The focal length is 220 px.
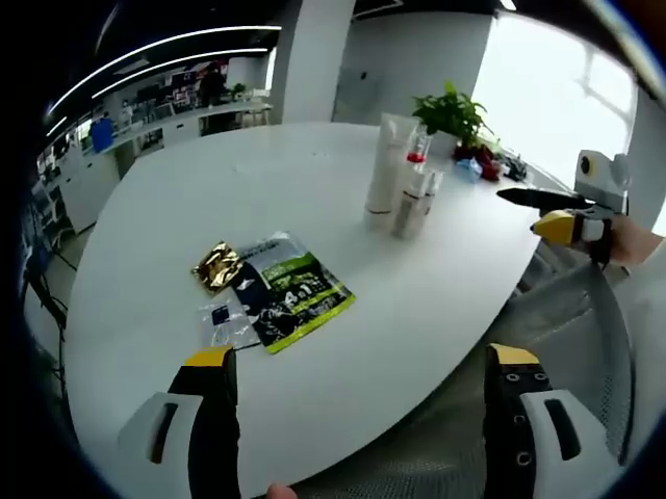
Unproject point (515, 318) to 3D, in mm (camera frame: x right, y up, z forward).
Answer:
(235, -91, 251)

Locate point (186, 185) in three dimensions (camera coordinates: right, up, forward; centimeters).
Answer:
(-40.0, 16.8, 39.0)

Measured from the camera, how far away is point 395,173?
11.74 inches

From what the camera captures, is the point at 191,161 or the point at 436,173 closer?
the point at 436,173

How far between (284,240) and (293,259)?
43 mm

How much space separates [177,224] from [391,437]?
43.5 cm

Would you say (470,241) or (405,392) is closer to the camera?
(405,392)

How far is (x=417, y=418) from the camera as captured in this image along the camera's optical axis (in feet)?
0.526

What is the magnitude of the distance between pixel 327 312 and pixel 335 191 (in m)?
0.283

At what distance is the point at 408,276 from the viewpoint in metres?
0.298

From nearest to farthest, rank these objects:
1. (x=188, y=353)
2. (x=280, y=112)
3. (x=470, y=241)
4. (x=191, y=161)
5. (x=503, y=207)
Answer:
1. (x=188, y=353)
2. (x=470, y=241)
3. (x=191, y=161)
4. (x=503, y=207)
5. (x=280, y=112)

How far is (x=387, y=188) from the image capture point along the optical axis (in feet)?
1.029

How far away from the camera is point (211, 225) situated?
306mm

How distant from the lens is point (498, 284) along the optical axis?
318 millimetres

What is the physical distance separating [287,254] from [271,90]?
3.047 m

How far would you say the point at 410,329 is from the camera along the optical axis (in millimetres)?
236

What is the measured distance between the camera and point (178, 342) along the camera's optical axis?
0.165 meters

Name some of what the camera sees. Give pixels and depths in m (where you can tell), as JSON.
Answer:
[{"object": "white table", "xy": [208, 199], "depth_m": 0.358}, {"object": "red collar", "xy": [418, 156], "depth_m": 0.313}, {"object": "green-black packet", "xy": [301, 291], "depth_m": 0.247}, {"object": "potted plant", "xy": [450, 109], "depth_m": 0.761}, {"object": "small clear sachet", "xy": [224, 322]}, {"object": "tall white tube", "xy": [387, 166], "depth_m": 0.288}]
